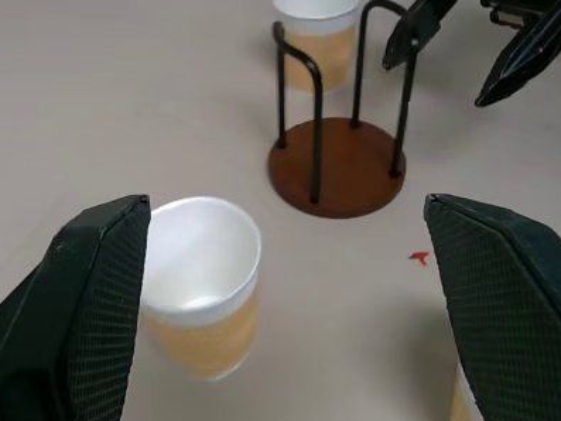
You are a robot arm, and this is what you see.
Can you tell how far the point at (166, 341) is from the camera?
A: 158cm B: 29cm C: 90cm D: 52cm
B

Straight-line distance, the point at (349, 173) to the cup at (318, 26)?
A: 26cm B: 18cm C: 13cm
C

What's the depth to the point at (557, 355)?
A: 7cm B: 10cm
A

Roughly how much farther back than the point at (44, 270) is the point at (212, 355)?
A: 49cm B: 11cm C: 23cm
C

